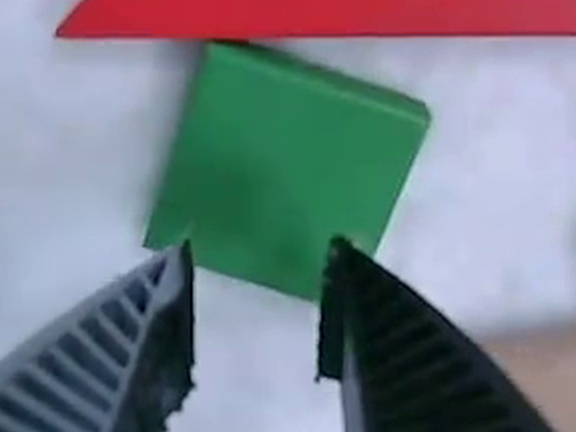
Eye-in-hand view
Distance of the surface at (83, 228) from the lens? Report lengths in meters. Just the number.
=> 0.147
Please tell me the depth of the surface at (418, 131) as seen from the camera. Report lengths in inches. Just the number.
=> 5.3
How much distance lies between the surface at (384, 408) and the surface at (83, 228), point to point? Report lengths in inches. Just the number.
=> 2.6
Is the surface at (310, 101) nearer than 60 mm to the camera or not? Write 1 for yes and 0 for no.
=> 0
